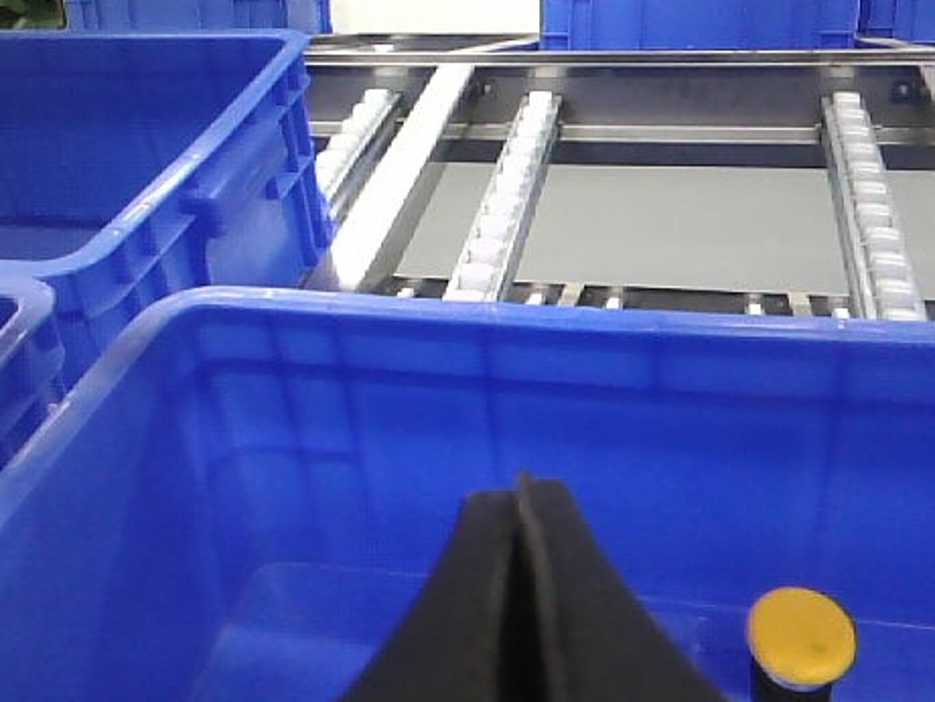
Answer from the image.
Quick check: width of the yellow button? Roughly is fine. Don't use digits.

four centimetres

Find the depth of the yellow button. Roughly is fine. Don't use digits.

thirty-seven centimetres

